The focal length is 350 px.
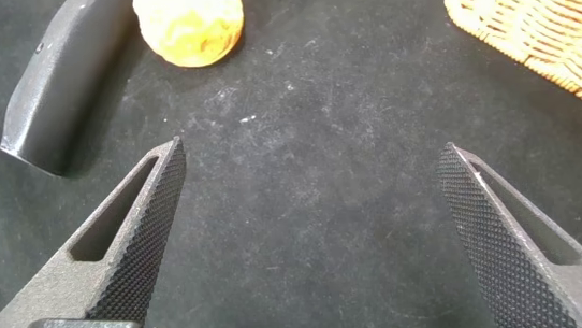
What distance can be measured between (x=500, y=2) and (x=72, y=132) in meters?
0.295

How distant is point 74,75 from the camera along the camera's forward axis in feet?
0.836

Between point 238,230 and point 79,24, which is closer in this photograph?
point 238,230

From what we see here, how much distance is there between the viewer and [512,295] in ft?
0.272

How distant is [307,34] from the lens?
255mm

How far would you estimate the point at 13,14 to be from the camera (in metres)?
0.344

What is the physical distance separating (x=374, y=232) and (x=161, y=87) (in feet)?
0.623

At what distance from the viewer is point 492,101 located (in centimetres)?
20.9

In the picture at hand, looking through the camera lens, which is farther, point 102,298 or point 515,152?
point 515,152

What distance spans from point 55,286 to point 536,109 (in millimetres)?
238

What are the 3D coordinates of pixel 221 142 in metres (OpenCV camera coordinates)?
(-0.047, -0.015, 0.238)

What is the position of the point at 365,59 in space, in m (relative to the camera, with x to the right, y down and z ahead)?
(0.050, -0.070, 0.237)

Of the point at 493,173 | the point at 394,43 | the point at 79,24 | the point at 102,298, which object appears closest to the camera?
the point at 102,298

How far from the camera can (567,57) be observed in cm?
19.0

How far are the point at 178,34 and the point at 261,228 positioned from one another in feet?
0.465

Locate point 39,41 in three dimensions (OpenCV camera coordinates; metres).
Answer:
(-0.235, -0.114, 0.320)

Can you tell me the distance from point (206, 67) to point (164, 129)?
0.057 m

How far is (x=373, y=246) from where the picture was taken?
0.193m

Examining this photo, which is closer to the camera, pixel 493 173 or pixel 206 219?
pixel 493 173

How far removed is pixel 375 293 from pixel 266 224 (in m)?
0.072

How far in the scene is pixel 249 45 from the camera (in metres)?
0.263

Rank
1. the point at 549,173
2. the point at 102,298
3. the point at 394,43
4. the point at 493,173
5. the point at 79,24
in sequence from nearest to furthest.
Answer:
the point at 102,298 < the point at 493,173 < the point at 549,173 < the point at 394,43 < the point at 79,24

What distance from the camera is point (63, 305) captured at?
0.226 feet
